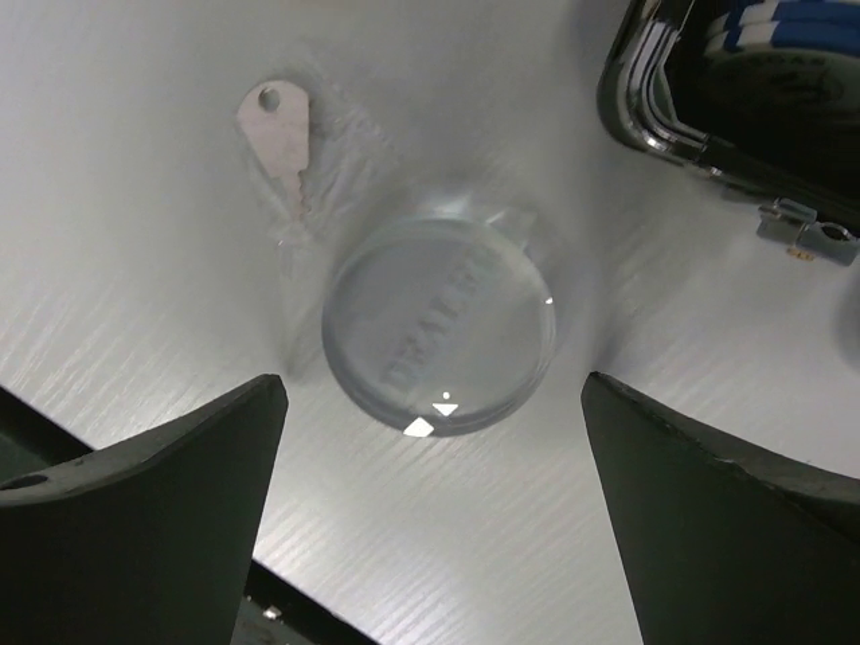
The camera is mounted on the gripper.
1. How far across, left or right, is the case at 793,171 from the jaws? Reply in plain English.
To line the gripper up with the case at 793,171, it needs to move 2.7 in to the right.
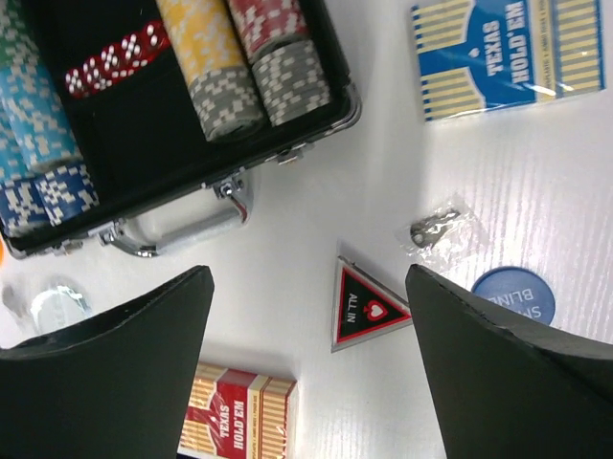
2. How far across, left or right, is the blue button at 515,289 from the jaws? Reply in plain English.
To line the gripper up with the blue button at 515,289, it needs to move 5.1 in to the right.
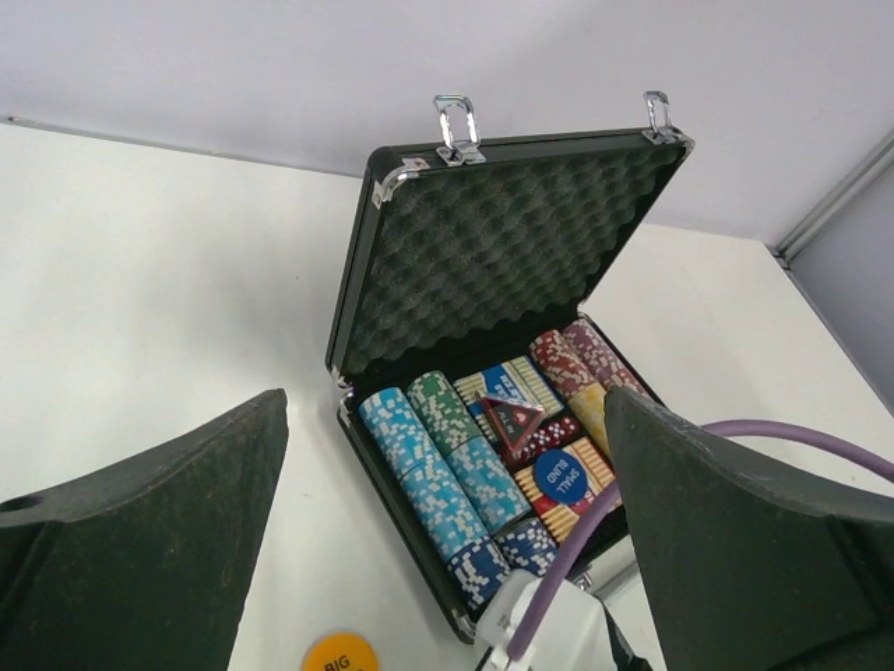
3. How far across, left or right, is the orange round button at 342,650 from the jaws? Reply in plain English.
To line the gripper up with the orange round button at 342,650, it needs to move 2.7 in to the left.
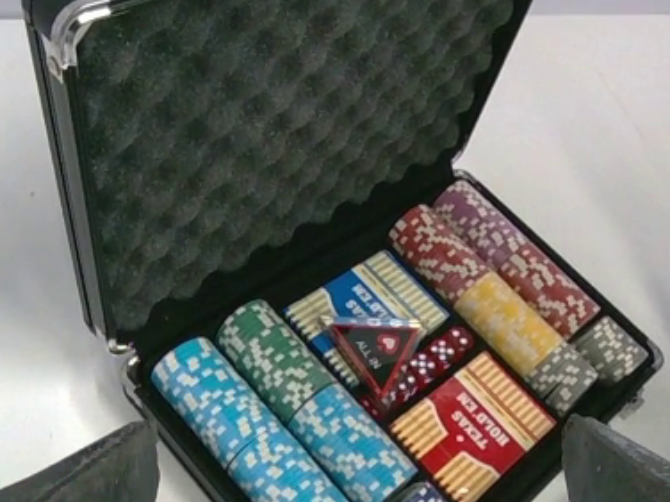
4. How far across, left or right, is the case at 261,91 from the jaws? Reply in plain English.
To line the gripper up with the case at 261,91, it needs to move 1.8 in to the left.
